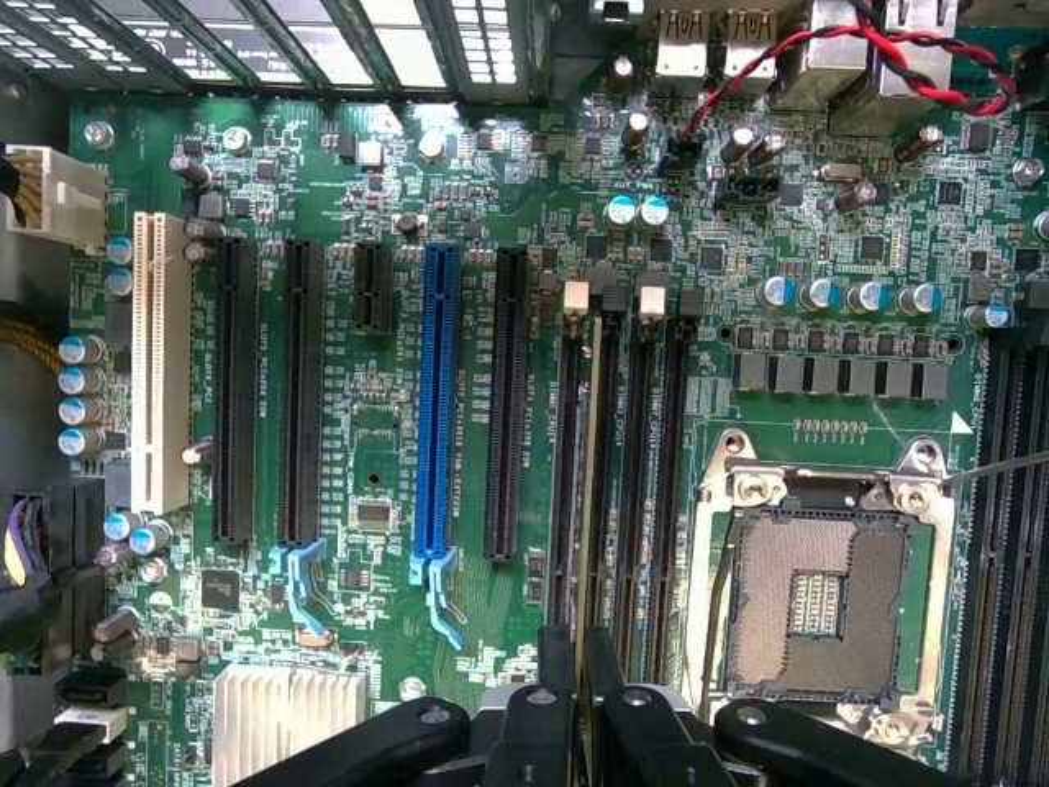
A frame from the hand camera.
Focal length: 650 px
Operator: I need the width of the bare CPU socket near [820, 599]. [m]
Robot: Approximately 0.050 m.
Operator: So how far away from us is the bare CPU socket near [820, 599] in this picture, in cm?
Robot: Maybe 19.4 cm.
